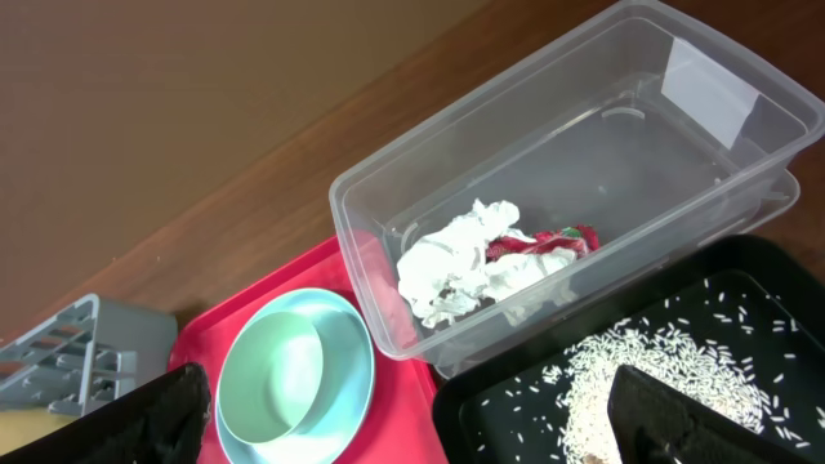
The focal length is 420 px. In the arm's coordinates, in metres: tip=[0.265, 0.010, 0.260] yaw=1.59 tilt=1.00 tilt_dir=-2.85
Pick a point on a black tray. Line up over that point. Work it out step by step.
Black tray: pixel (749, 270)
Where the gripper would land: (550, 444)
Gap right in the picture ≈ 0.160 m
Gap up in the picture ≈ 0.112 m
Picture right, in the arm's axes = (cos(yaw), sin(yaw)) = (cos(1.59), sin(1.59)) = (-0.019, 1.000)
Picture up, in the arm's axes = (-sin(yaw), cos(yaw)) = (-1.000, -0.019)
Move = gap right × picture right + gap up × picture up = 0.160 × (-0.019, 1.000) + 0.112 × (-1.000, -0.019) = (-0.115, 0.158) m
Target = tip + move = (0.265, 0.010) + (-0.115, 0.158) = (0.150, 0.168) m
Length of the move = √((-0.115)² + 0.158²) = 0.195 m
Lined up before moving (within 0.02 m)? 0.195 ≥ 0.02, so no
